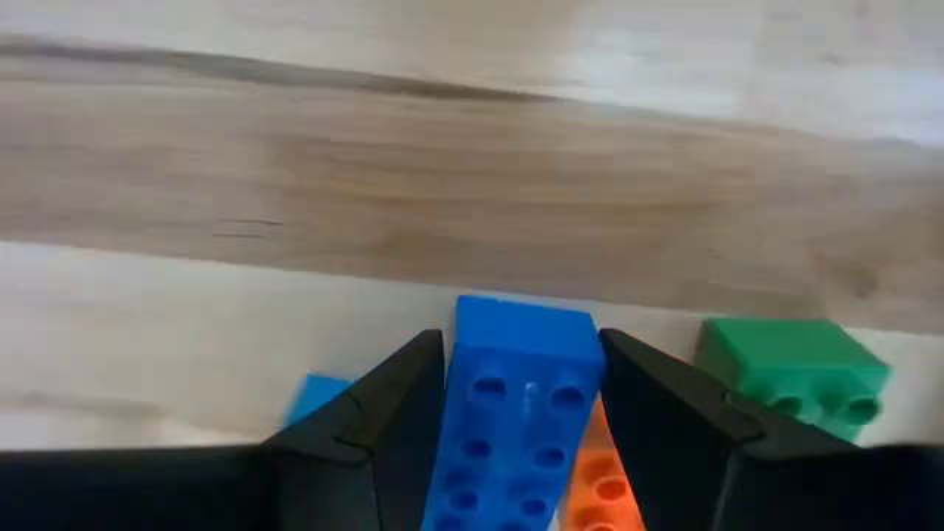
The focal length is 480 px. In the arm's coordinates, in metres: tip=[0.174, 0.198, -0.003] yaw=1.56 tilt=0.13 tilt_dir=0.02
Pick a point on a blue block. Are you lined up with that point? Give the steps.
Blue block: at (525, 368)
Spot straight below the gripper: (527, 346)
Gap right in the image ≈ -0.002 m
Gap up in the image ≈ 0.007 m, ignoring height (the point only appears below the landing spot because of the viewpoint)
Image right, in the arm's axes = (cos(yaw), sin(yaw)) = (cos(1.56), sin(1.56)) = (0.011, 1.000)
Image up, in the arm's axes = (-sin(yaw), cos(yaw)) = (-1.000, 0.011)
Move = gap right × image right + gap up × image up = -0.002 × (0.011, 1.000) + 0.007 × (-1.000, 0.011) = (-0.007, -0.002) m
Target = tip + move = (0.174, 0.198) + (-0.007, -0.002) = (0.167, 0.196) m
Distance to move = √((-0.007)² + (-0.002)²) = 0.007 m
Lined up (within 0.02 m)? 0.007 < 0.02, so yes
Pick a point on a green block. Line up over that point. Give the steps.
Green block: at (794, 363)
Spot straight below the gripper: (527, 346)
Gap right in the image ≈ 0.054 m
Gap up in the image ≈ 0.004 m
Image right, in the arm's axes = (cos(yaw), sin(yaw)) = (cos(1.56), sin(1.56)) = (0.011, 1.000)
Image up, in the arm's axes = (-sin(yaw), cos(yaw)) = (-1.000, 0.011)
Move = gap right × image right + gap up × image up = 0.054 × (0.011, 1.000) + 0.004 × (-1.000, 0.011) = (-0.003, 0.054) m
Target = tip + move = (0.174, 0.198) + (-0.003, 0.054) = (0.171, 0.252) m
Distance to move = √((-0.003)² + 0.054²) = 0.054 m
Lined up to begin with (within 0.02 m)? 0.054 ≥ 0.02, so no
